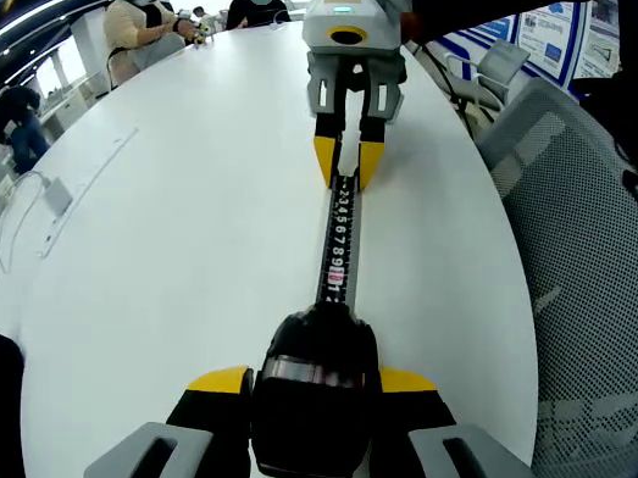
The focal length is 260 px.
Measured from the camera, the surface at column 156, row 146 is 33.4 centimeters away.
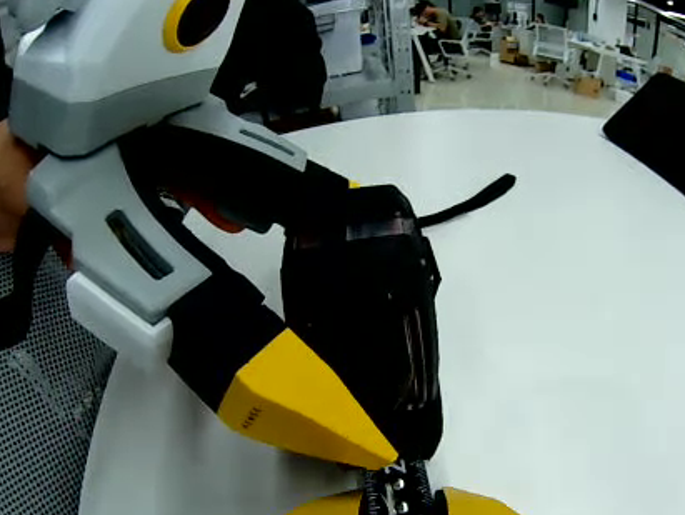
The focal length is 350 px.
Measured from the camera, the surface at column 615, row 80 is 269.0 centimeters away.
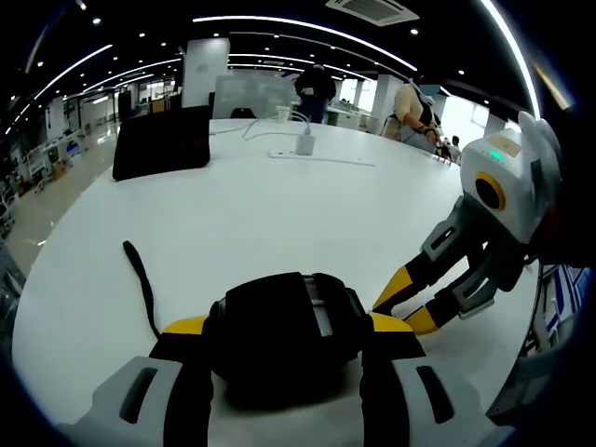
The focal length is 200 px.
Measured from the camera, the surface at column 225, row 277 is 18.4 centimeters away.
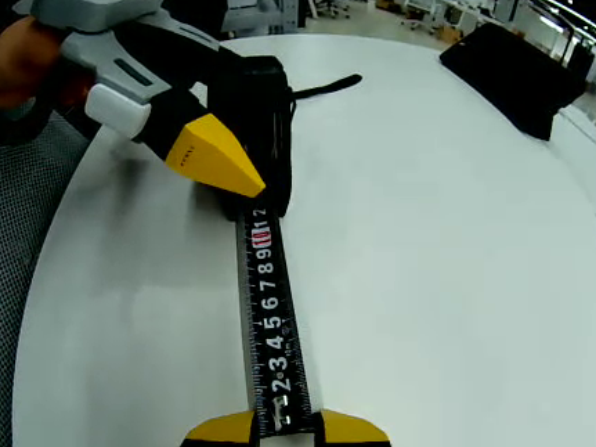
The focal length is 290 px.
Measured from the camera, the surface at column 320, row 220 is 18.3 centimeters away.
